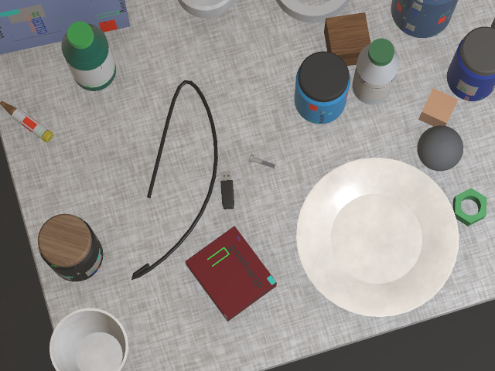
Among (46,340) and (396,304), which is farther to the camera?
(46,340)

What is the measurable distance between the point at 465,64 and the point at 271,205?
295mm

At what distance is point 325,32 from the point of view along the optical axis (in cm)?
162.4

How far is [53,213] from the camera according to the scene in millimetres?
1587

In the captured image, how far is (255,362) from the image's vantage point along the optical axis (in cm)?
154.2

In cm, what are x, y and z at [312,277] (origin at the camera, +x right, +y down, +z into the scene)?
(7.9, 11.2, 154.7)

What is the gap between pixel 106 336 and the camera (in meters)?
1.547

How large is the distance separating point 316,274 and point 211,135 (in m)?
0.223

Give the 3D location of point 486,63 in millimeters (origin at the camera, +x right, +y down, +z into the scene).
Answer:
(283, -144, 1508)

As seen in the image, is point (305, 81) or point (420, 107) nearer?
point (305, 81)

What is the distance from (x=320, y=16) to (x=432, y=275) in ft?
1.178

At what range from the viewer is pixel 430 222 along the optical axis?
5.154 ft

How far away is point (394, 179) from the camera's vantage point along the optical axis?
5.188 ft

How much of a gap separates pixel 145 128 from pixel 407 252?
363mm

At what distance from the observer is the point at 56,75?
163.0cm

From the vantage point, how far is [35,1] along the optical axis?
1.501m

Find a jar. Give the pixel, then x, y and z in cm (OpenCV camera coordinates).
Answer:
(322, 87), at (8.9, -11.6, 151.4)

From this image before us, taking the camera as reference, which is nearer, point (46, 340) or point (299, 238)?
point (299, 238)
